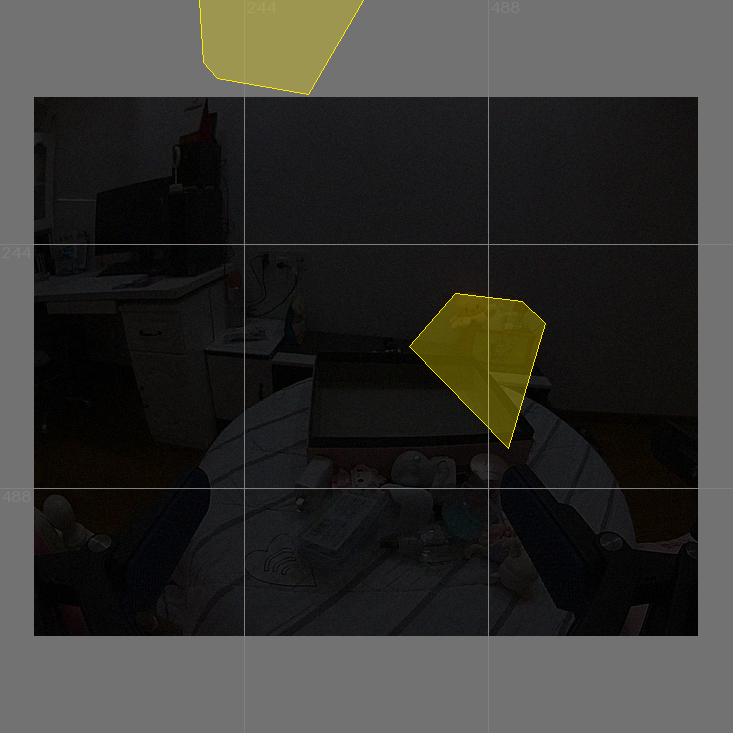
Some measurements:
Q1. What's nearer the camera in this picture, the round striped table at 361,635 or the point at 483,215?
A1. The round striped table at 361,635

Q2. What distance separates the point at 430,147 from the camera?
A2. 1.311 meters

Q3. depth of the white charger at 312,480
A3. 0.338 meters

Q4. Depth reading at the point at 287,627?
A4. 0.217 meters

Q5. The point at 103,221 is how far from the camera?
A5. 1.317 meters

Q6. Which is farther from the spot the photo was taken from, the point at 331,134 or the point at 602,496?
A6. The point at 331,134

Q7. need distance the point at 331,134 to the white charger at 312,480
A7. 1.499 meters

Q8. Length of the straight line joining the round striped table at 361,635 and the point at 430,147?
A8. 1.627 meters

